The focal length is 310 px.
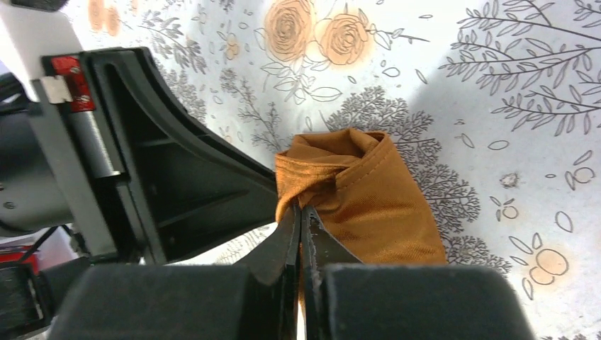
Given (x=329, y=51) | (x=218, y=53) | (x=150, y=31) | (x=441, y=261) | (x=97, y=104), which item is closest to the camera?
(x=97, y=104)

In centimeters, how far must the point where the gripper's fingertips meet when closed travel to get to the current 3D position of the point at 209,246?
5.4

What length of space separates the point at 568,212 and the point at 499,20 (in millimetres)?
82

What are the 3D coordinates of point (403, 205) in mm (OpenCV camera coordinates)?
(46, 15, 141)

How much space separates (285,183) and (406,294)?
0.119 m

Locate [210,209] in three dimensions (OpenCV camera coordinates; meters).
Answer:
(-0.049, 0.019, 0.163)

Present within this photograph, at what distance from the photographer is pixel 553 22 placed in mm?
114

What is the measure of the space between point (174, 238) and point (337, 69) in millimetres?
126

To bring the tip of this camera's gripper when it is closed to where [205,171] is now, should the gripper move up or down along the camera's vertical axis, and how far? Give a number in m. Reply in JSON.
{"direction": "up", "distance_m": 0.019}

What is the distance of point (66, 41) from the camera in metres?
0.127

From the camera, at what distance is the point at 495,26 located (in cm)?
12.5

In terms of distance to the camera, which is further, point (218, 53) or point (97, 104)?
point (218, 53)

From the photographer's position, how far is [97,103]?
117 millimetres

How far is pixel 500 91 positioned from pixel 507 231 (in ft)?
0.200

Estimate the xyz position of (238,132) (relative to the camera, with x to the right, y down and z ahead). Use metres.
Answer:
(-0.048, -0.030, 0.226)

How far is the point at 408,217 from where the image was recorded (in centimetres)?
14.2

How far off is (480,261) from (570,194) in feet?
0.149

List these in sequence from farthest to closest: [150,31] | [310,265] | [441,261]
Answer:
1. [150,31]
2. [441,261]
3. [310,265]

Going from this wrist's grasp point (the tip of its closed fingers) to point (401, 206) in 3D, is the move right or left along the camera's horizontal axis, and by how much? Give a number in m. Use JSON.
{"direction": "right", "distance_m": 0.046}

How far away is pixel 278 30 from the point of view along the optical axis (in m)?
0.190

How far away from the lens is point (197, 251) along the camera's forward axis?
158 mm

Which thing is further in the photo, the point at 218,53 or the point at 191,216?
the point at 218,53

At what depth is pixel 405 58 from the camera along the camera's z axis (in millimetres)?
148

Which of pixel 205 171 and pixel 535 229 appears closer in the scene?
pixel 535 229

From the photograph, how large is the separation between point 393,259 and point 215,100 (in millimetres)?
173

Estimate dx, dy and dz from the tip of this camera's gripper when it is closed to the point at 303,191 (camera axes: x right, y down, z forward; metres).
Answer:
(0.001, -0.010, -0.007)

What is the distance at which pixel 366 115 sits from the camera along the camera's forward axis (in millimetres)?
164
